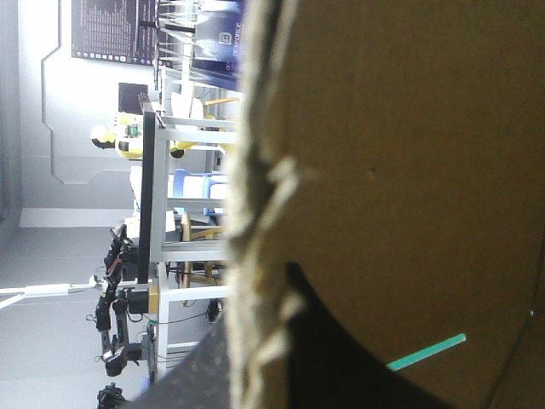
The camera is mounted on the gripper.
**Question:** How far is the spot at pixel (117, 308) from the spot at pixel (220, 360)?
[A] 2422 mm
[B] 1215 mm
[C] 1716 mm
**Answer:** [A]

**Question:** How far is the spot at pixel (159, 280) from me, looking through this camera?
[A] 2192 mm
[B] 10581 mm
[C] 23248 mm
[D] 4816 mm
**Answer:** [A]

**Question:** When you look at this picture and think about how far things are from the camera, which would you say is nearer, the spot at pixel (31, 107) or the spot at pixel (186, 371)?
[A] the spot at pixel (31, 107)
[B] the spot at pixel (186, 371)
**Answer:** [B]

**Question:** How far does the camera sit from the spot at pixel (220, 360)?
[A] 136 mm
[B] 72 mm
[C] 38 mm
**Answer:** [B]

